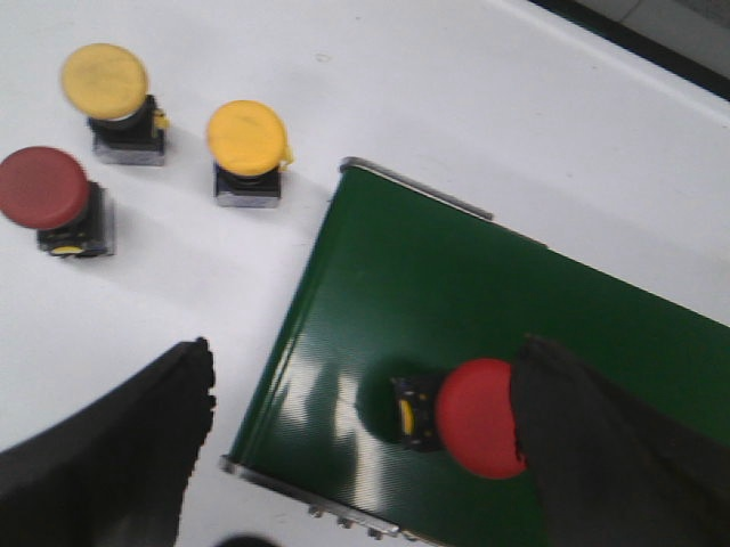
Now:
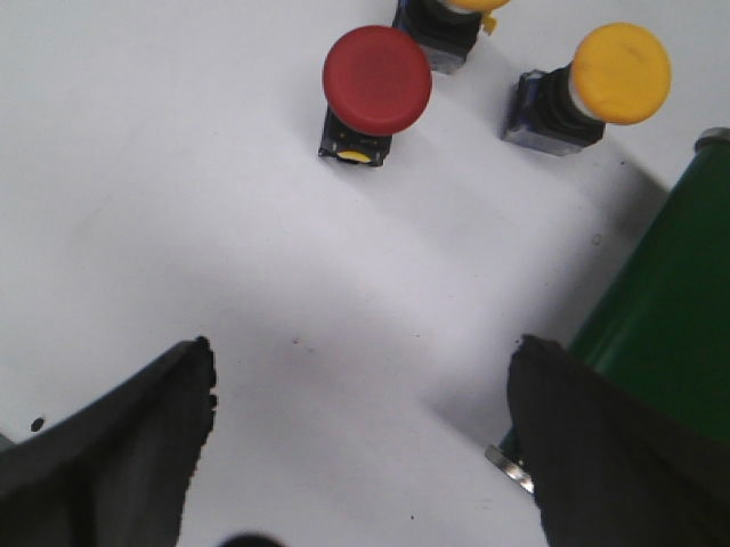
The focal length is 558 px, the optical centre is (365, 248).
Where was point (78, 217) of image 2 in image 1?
out of view
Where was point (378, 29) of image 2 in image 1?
[32, 150]
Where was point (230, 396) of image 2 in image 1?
hidden
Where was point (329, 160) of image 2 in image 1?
[68, 260]
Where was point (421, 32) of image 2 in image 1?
[110, 141]
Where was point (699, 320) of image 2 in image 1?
[355, 303]
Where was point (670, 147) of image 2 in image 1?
hidden
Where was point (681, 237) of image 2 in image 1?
[327, 244]
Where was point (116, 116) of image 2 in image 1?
out of view
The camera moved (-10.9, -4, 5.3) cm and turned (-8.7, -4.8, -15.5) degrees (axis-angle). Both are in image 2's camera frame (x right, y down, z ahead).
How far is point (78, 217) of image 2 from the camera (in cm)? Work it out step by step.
In image 1: out of view, so can't triangulate
Depth by eye: about 24.9 cm
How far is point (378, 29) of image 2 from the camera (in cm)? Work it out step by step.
In image 1: (32, 150)
Lens distortion: small
Without the rotation = (32, 150) rotated by (8.7, 4.8, 15.5) degrees = (127, -15)
Disparity in x = 127 - 378 = -251 px
Pixels from centre = 127 - 365 = -238 px
Depth = (focal length * move right - pixels from centre * move ahead) / disparity = (558 * (-10.9) - (-238) * 5.3) / (-251) = (-6082.2 - (-1261.4)) / (-251) = -4820.8 / (-251) = 19.2 cm
